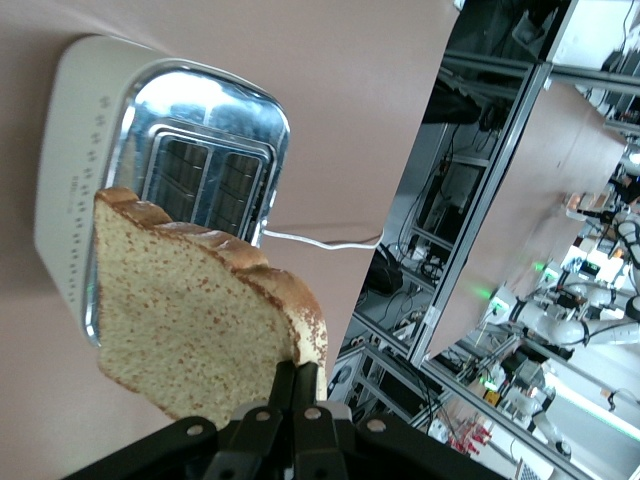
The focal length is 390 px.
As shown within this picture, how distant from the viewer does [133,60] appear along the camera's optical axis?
26.4 cm

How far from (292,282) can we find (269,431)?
0.065 meters

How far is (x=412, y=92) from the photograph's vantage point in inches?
29.52

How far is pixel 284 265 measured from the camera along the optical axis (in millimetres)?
711

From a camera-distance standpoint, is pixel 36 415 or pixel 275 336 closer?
pixel 275 336

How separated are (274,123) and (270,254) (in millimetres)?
364

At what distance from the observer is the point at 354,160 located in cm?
71.9

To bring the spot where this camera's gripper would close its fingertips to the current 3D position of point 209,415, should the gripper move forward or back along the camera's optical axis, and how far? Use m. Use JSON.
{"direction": "forward", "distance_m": 0.021}

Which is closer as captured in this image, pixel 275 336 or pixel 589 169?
pixel 275 336

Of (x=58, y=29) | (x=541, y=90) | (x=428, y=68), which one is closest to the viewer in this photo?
(x=58, y=29)

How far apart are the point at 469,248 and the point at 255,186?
1215 mm

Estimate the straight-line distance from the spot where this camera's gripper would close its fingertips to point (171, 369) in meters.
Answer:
0.071

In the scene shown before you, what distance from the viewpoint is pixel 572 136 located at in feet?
5.521

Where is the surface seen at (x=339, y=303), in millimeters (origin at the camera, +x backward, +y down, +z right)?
(-905, 144, 40)

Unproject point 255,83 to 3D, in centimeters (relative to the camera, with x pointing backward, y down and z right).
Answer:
(-51.0, -20.9, -8.9)

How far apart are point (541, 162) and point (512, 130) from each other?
39.3 centimetres

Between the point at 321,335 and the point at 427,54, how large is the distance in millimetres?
724

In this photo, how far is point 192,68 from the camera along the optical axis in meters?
0.268

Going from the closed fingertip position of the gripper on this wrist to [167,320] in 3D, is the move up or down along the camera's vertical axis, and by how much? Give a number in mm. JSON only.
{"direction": "up", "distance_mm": 21}

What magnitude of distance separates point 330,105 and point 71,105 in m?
0.390

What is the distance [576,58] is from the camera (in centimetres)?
127.6

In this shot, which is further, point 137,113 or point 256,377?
point 137,113

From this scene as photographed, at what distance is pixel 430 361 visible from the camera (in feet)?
5.409

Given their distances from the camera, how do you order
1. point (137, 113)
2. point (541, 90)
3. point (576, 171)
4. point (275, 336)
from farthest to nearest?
1. point (576, 171)
2. point (541, 90)
3. point (137, 113)
4. point (275, 336)

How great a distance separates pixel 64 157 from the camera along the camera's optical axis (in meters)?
0.321

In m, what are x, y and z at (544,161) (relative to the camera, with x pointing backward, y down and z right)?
(-1.556, -0.325, 0.900)

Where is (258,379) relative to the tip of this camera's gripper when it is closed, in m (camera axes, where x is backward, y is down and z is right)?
(0.000, -0.001, -0.016)
